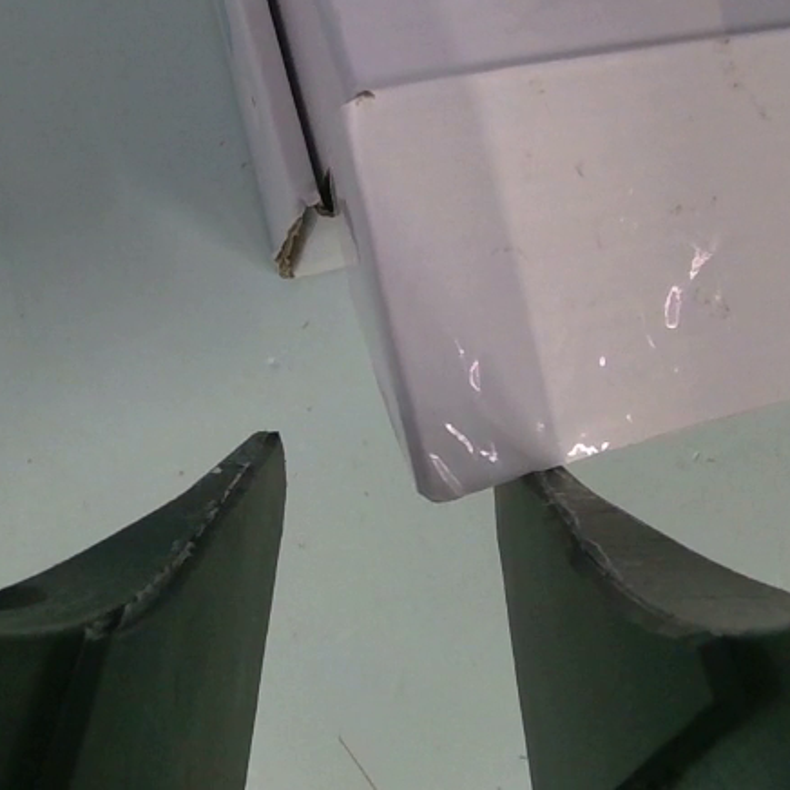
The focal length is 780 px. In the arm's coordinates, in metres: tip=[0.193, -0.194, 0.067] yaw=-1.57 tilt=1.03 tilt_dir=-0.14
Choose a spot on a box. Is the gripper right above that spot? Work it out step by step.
Box: at (738, 160)
Where the gripper would land: (386, 455)
Offset right in the picture ≈ 0.047 m
Offset up in the picture ≈ 0.045 m
Picture right, in the arm's axes = (cos(yaw), sin(yaw)) = (cos(-1.57), sin(-1.57)) = (0.001, -1.000)
Picture up, in the arm's axes = (-sin(yaw), cos(yaw)) = (1.000, 0.001)
Move = offset right × picture right + offset up × picture up = 0.047 × (0.001, -1.000) + 0.045 × (1.000, 0.001) = (0.045, -0.047) m
New position = tip + move = (0.193, -0.194) + (0.045, -0.047) = (0.238, -0.241) m
Distance to move = √(0.045² + (-0.047)²) = 0.065 m
Lined up (within 0.02 m)? 0.065 ≥ 0.02, so no
